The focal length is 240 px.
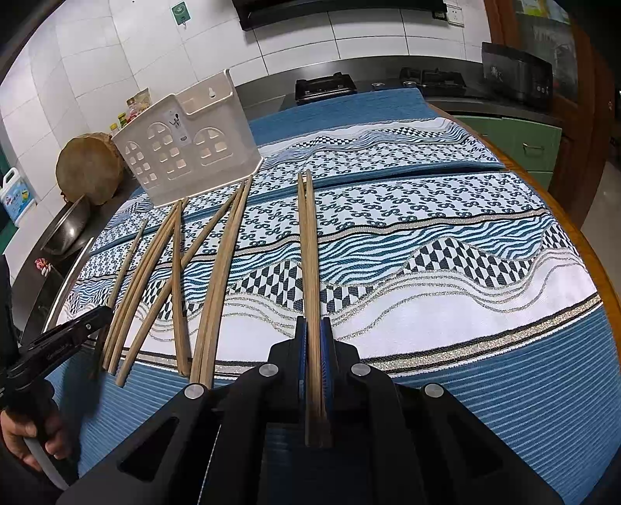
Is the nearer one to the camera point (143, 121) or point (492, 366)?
point (492, 366)

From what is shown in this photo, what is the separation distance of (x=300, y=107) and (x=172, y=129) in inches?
12.28

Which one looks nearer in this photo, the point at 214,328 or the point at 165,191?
the point at 214,328

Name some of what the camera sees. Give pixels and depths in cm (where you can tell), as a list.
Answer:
- dark appliance [516, 74]
- stove [326, 87]: 64.9 cm

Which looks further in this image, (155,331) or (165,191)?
(165,191)

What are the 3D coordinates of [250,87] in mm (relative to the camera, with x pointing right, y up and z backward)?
(-265, 795, -841)

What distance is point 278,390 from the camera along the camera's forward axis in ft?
0.230

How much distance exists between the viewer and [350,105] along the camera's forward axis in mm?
380

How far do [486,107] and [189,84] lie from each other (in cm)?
122.4

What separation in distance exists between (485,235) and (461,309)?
0.070 m

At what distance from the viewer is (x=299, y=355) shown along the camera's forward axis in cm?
8.8

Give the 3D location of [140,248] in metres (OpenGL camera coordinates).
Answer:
(-0.224, 0.021, -0.259)

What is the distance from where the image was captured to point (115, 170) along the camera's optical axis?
1.843ft

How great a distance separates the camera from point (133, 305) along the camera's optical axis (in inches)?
7.27

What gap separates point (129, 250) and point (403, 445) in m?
0.360

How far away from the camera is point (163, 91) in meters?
0.789

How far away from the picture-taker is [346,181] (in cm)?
22.2

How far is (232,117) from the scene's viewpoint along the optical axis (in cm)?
22.6
